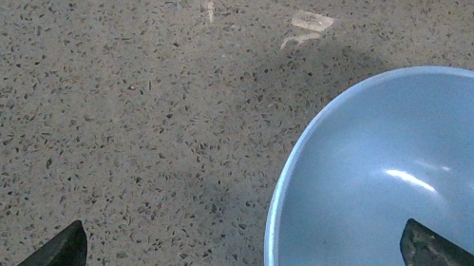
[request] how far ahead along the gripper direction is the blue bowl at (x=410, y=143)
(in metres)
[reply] 0.071 metres
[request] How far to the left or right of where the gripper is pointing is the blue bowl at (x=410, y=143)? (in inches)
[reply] right: 3.3 inches
